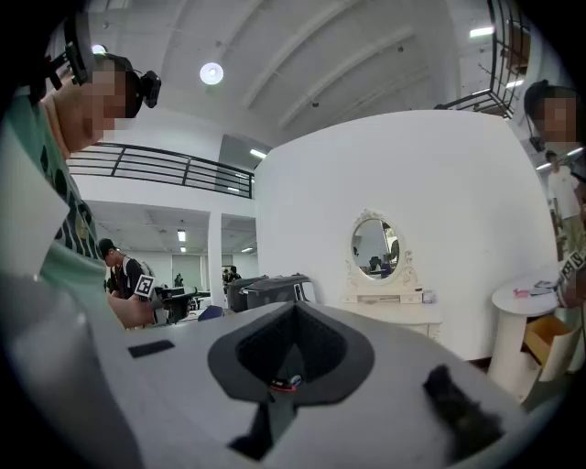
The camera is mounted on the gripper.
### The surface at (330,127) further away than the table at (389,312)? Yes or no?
yes

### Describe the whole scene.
This is a wide fisheye view of a large white indoor space with a high ceiling and an upper level with dark railings. People wearing caps are around the room, and an ornate white dressing table with a mirror stands against a white wall. A black gripper part is in the foreground over a grey surface.

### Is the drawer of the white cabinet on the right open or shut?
It is open.

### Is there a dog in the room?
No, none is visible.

